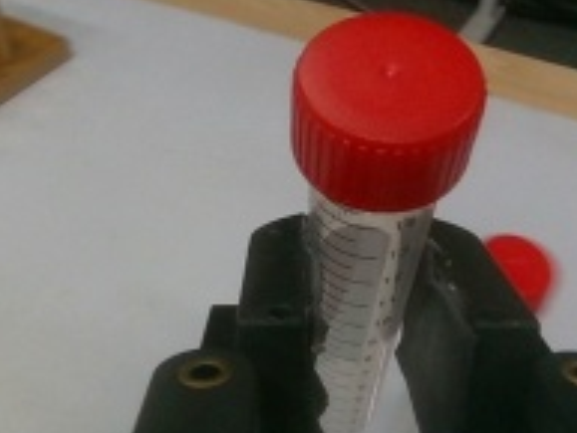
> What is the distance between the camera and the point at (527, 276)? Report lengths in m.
approx. 0.152 metres
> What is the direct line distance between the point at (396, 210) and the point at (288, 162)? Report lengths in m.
approx. 0.318 metres
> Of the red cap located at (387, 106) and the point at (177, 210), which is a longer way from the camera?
the point at (177, 210)
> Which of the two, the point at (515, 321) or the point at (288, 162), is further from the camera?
the point at (288, 162)
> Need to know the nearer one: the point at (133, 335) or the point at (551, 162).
the point at (133, 335)
